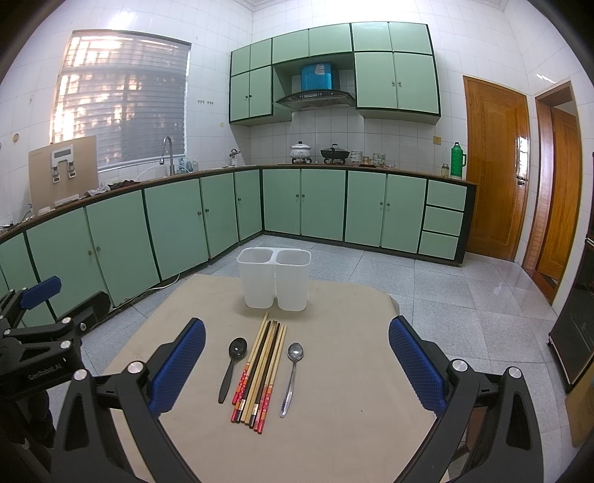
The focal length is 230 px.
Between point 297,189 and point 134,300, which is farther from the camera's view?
point 297,189

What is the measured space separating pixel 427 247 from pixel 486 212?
1007mm

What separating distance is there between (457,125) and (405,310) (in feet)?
6.720

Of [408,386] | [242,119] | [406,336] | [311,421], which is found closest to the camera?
[406,336]

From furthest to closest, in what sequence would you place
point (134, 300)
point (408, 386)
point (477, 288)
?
point (477, 288), point (134, 300), point (408, 386)

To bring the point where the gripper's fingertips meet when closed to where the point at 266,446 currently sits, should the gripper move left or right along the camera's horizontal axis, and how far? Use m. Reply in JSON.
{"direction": "left", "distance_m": 0.041}

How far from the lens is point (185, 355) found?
0.283 feet

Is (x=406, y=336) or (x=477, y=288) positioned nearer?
(x=406, y=336)

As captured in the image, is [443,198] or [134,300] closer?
[134,300]

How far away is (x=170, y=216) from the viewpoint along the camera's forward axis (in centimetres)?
145.4

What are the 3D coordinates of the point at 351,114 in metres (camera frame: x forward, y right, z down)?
(2.196, 0.613, -1.572)

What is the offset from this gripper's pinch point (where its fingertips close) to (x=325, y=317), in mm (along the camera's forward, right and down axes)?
(350, 61, 104)

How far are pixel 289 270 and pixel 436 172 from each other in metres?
2.355

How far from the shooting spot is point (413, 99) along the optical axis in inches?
58.47

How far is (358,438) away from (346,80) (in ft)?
9.662

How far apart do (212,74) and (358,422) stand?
10.081 ft

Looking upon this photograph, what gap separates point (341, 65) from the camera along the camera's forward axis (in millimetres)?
1857

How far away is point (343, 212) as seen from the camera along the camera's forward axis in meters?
2.117

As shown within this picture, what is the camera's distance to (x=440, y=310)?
1226mm

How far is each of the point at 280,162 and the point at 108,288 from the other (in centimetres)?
243.2

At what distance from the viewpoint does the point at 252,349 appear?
0.389 m

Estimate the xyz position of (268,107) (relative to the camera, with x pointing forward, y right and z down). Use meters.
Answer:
(2.127, -0.309, -1.605)

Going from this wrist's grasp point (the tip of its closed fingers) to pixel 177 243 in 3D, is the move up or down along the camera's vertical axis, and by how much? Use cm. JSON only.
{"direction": "up", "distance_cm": 10.6}

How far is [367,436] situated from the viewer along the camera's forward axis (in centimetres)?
22.3

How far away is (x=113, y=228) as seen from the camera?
3.507 ft

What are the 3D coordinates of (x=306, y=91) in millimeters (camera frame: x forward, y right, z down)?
(1857, 94, -1614)

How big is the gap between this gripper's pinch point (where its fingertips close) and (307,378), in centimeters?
26.4
